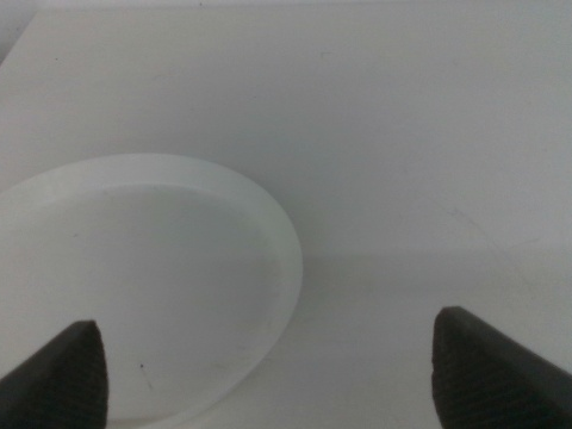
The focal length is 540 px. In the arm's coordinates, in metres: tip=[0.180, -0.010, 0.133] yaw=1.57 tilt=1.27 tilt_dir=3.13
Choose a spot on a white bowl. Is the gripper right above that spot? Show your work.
White bowl: at (113, 286)
Going straight down, the gripper lands: below the image
Gap right in the image: about -0.077 m
Gap up in the image: about 0.123 m
Image right, in the arm's axes = (cos(yaw), sin(yaw)) = (cos(1.57), sin(1.57)) = (0.001, 1.000)
Image up, in the arm's axes = (-sin(yaw), cos(yaw)) = (-1.000, 0.001)
Move = gap right * image right + gap up * image up = -0.077 * (0.001, 1.000) + 0.123 * (-1.000, 0.001) = (-0.123, -0.077) m
New position = tip + move = (0.180, -0.010) + (-0.123, -0.077) = (0.057, -0.087) m
Distance to move = sqrt((-0.123)^2 + (-0.077)^2) = 0.145 m
Lined up (within 0.02 m)? 0.145 >= 0.02, so no
